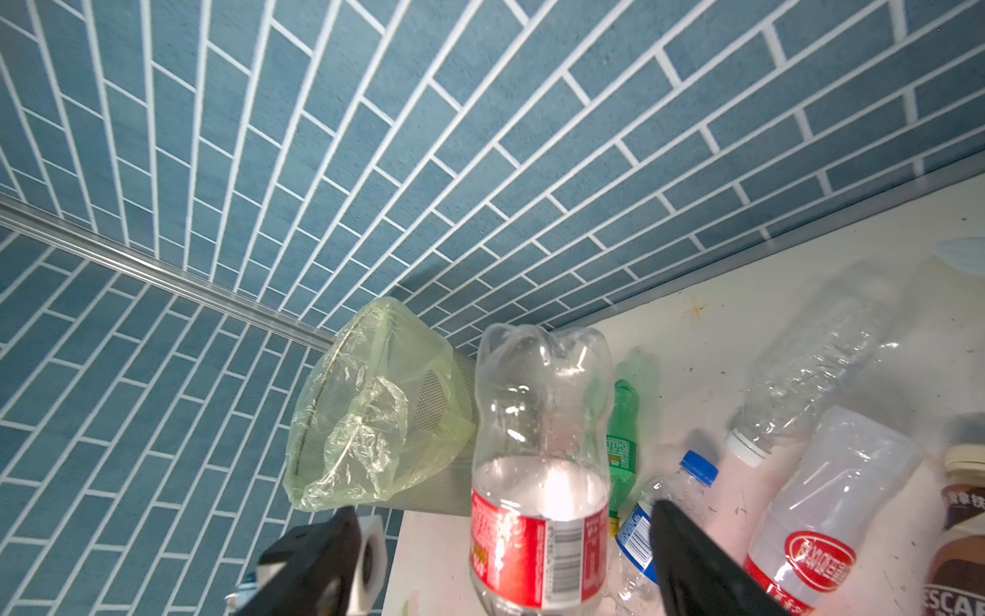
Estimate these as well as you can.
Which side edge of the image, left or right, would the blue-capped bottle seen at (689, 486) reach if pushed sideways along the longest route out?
Left.
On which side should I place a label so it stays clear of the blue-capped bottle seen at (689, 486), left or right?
Left.
